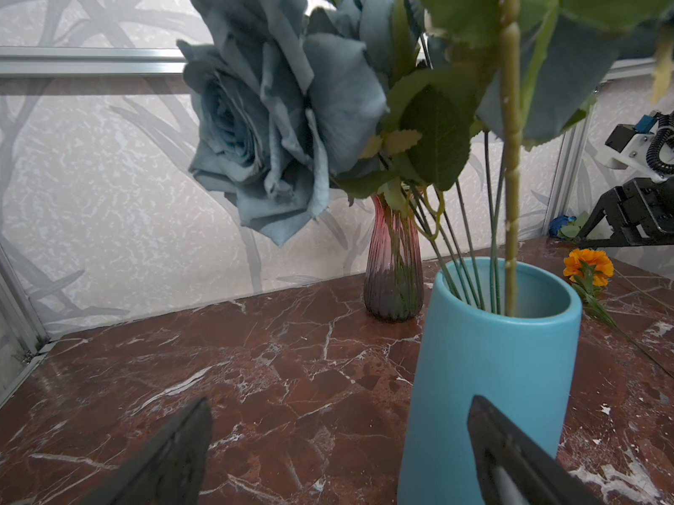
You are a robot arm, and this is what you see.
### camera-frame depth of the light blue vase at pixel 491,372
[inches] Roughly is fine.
5in

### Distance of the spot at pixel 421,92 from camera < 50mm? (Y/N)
N

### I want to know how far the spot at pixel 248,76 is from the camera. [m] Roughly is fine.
0.10m

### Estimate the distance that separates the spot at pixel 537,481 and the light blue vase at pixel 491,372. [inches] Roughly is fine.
3in

